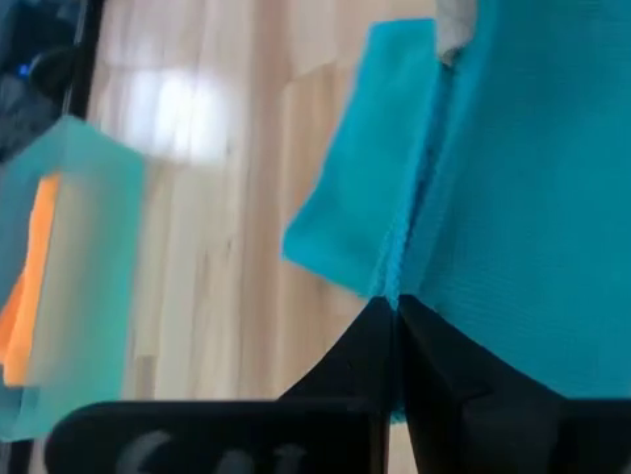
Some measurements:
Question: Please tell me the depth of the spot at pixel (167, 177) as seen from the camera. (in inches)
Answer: The camera is 15.0 in from the spot at pixel (167, 177).

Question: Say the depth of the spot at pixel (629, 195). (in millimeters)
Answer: 135 mm from the camera.

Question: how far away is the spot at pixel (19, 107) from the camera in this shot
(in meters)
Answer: About 3.283 m.

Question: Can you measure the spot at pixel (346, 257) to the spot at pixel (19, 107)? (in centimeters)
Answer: Just about 387.5 cm.

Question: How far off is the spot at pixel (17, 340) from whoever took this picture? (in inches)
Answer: I'd estimate 16.3 in.

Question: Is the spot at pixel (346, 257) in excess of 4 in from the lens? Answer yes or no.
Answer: Yes

